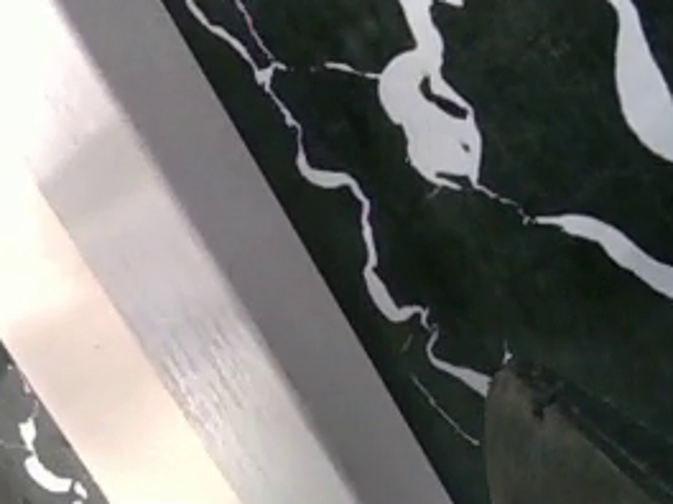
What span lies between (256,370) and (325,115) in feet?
0.123

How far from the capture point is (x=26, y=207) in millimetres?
151

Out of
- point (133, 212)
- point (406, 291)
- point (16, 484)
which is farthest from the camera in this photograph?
point (16, 484)

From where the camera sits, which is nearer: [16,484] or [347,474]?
[347,474]

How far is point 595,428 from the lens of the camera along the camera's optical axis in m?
0.115

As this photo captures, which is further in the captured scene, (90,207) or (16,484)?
(16,484)

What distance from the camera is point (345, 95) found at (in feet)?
0.513

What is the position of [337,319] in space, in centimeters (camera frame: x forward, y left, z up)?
(17.0, 0.0, -1.0)

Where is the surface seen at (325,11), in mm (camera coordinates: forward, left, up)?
(152, 2, 33)

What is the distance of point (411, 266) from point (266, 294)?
0.023m

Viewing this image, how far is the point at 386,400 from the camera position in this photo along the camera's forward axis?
0.175 metres

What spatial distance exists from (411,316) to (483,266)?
0.014m

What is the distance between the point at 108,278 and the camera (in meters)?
0.153

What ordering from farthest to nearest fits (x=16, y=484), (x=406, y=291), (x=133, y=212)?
(x=16, y=484)
(x=406, y=291)
(x=133, y=212)

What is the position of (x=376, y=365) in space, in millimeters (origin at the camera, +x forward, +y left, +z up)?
(176, -6, -18)

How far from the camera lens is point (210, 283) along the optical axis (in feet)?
0.494

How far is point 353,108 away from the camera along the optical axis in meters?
0.157

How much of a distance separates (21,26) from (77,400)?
58 millimetres

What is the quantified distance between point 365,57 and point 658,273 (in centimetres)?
5.0

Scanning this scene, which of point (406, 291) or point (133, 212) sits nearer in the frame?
point (133, 212)

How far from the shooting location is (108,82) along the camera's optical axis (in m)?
0.142

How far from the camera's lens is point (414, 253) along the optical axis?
0.543ft

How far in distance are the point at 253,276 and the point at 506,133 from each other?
4.0cm
